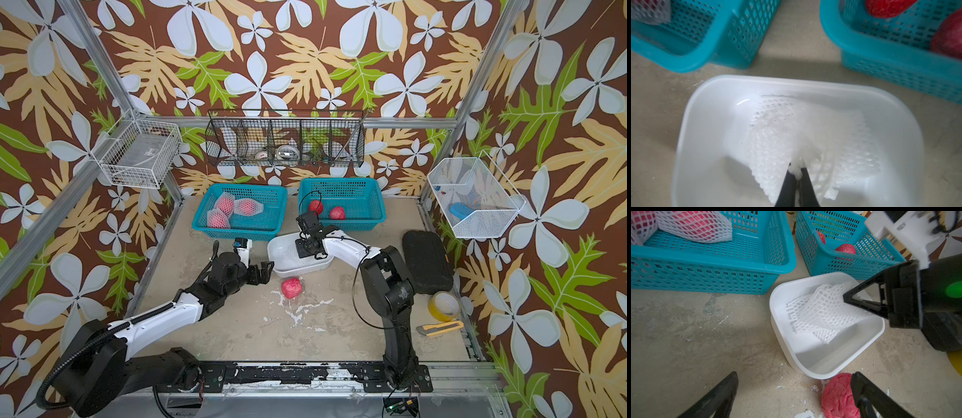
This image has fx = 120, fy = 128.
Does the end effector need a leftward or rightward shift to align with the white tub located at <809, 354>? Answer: right
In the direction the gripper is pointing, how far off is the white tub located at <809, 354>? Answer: 11.2 centimetres
